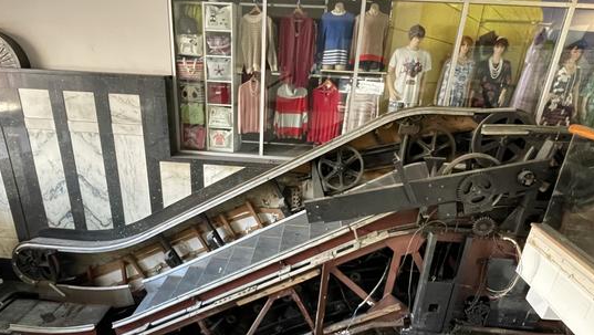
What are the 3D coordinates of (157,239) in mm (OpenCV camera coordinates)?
(-1766, 909, 4300)

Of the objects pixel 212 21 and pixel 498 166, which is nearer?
pixel 498 166

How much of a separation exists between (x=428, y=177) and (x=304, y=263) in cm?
125

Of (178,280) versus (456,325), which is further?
(178,280)

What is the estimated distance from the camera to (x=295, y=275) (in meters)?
3.01

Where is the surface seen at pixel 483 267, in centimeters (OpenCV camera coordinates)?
(150, 80, 285)

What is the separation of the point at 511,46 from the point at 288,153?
2649mm

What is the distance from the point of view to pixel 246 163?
13.3 feet

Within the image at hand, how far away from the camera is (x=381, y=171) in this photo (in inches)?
144

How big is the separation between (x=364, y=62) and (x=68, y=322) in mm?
4475

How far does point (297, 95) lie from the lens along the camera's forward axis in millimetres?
4041

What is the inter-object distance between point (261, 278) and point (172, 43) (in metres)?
2.73

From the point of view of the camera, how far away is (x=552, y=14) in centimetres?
364

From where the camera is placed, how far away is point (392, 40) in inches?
149

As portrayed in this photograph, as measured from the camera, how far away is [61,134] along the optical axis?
4061mm

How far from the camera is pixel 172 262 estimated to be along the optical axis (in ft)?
14.0

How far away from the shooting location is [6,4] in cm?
375

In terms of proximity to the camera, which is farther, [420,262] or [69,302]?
[69,302]

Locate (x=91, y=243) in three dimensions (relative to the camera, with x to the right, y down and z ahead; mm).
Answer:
(-2581, 956, 4227)

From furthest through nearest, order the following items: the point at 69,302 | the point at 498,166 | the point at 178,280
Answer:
the point at 69,302 → the point at 178,280 → the point at 498,166

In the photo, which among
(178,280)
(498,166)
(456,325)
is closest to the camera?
(498,166)

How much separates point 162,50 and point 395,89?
2.67 m

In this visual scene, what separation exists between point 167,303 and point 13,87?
10.2ft
